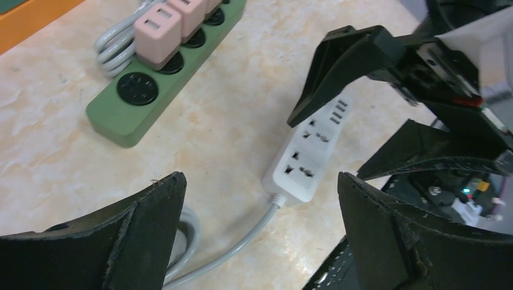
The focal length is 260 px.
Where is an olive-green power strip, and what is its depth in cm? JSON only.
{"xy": [129, 105], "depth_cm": 23.7}
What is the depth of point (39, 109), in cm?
23.7
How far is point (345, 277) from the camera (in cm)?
27.6
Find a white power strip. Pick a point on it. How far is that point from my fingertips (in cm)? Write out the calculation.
Where the fingertips would meet: at (260, 178), depth ~ 14.9 cm
White power strip: at (294, 173), depth ~ 26.8 cm
Ahead = object depth - fingertip depth = 26.8 - 14.9 = 11.9 cm
Right of the fingertips ~ 3.5 cm
Down from the fingertips ~ 1.0 cm
Distance = sqrt(ahead**2 + right**2 + down**2) = sqrt(11.9**2 + 3.5**2 + 1.0**2) = 12.4 cm
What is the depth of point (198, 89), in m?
0.300
